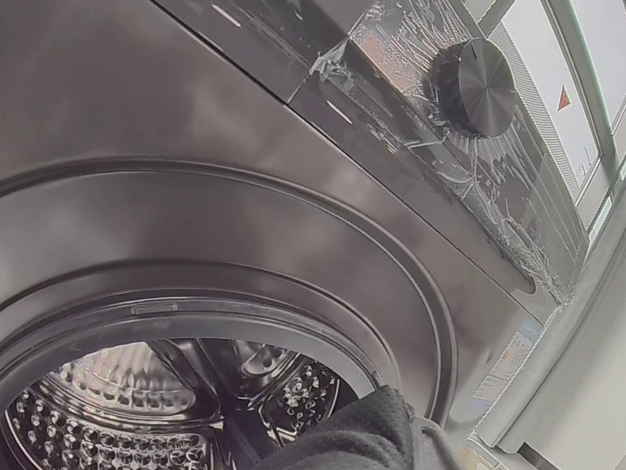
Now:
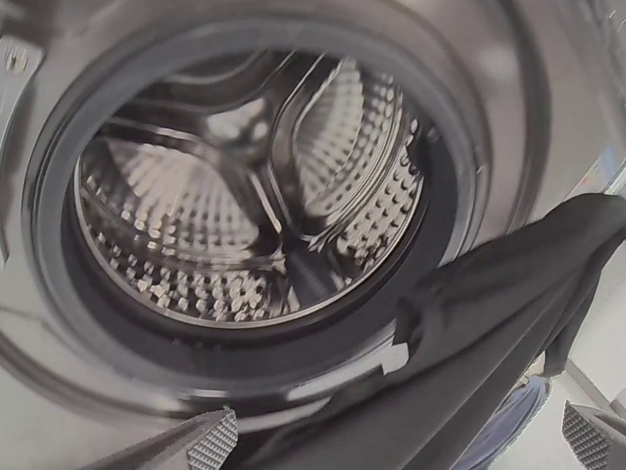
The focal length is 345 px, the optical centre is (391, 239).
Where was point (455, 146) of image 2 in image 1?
[350, 377]
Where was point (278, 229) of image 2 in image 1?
[215, 392]
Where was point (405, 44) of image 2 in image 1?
[279, 309]
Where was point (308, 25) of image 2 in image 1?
[173, 318]
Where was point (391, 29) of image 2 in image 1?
[262, 298]
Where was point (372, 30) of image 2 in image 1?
[241, 306]
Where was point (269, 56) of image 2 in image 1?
hidden
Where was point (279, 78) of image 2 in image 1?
hidden
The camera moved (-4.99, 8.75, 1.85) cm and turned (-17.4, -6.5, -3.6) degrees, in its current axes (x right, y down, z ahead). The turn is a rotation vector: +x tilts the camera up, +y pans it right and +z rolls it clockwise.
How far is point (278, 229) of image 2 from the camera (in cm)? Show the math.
In image 1: (215, 392)
Lens distortion: too large to triangulate
Depth ≈ 56.8 cm
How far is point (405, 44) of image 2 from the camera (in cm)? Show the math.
In image 1: (279, 309)
Lens distortion: too large to triangulate
Depth ≈ 18.0 cm
